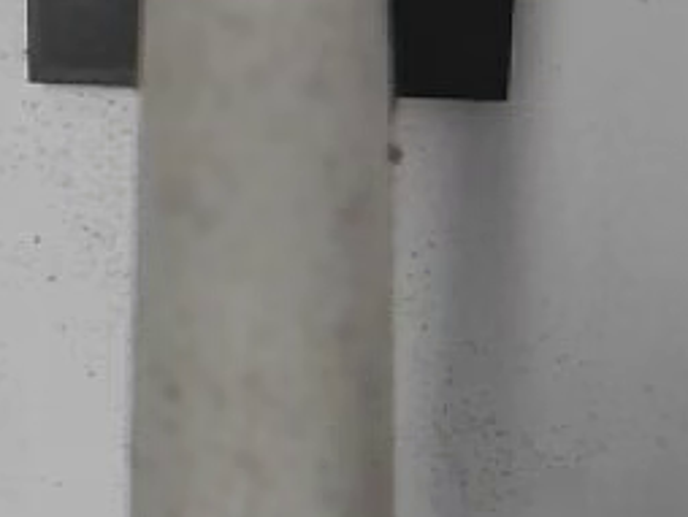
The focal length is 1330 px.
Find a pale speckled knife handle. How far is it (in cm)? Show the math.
Location: (258, 472)
Edge pixels: (134, 424), (391, 424)
Size in pixels = 391 - 134 = 257 px
Physical size: about 1.7 cm
Distance from the camera = focal length * physical size / size in pixels = 1330 * 1.7 / 257 = 8.8 cm
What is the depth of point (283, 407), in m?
0.084
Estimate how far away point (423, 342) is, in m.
0.234
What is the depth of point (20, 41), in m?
0.218
